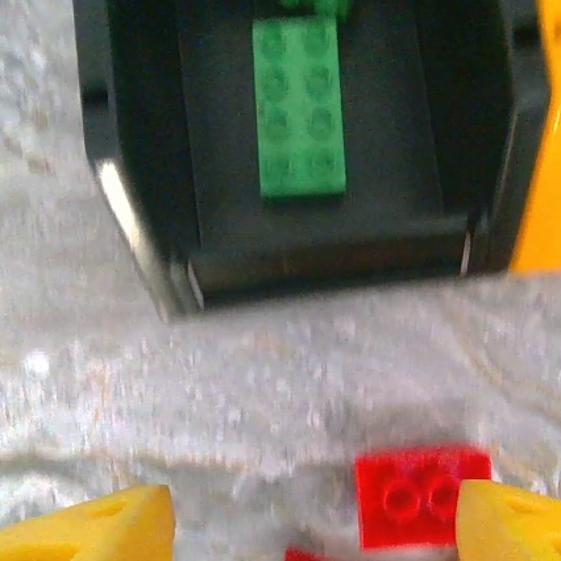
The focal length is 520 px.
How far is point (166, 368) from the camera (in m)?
0.208
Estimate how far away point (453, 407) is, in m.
0.205
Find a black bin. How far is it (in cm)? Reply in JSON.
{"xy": [312, 237], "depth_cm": 16.5}
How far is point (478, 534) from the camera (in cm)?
8.2
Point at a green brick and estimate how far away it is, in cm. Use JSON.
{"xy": [299, 106], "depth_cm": 18.9}
